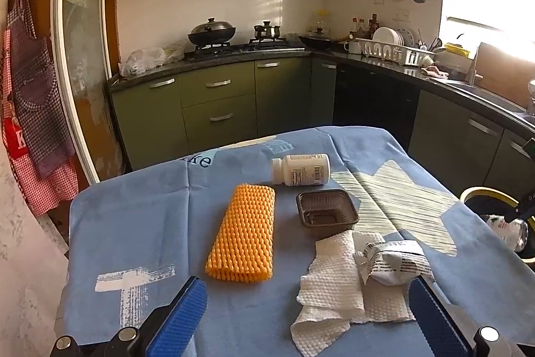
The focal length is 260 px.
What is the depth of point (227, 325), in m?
0.22
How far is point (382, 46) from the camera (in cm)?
122.7
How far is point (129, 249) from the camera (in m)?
0.28
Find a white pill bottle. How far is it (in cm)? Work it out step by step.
Pixel: (310, 169)
Edges: (271, 171), (329, 168)
Apparent size = sqrt((329 - 271)^2 + (171 - 168)^2) = 58 px
Actual size ≈ 8.3 cm
Distance from the camera = focal length * actual size / apparent size = 260 * 8.3 / 58 = 37.2 cm
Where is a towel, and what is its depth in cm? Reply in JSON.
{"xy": [333, 296], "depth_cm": 22.8}
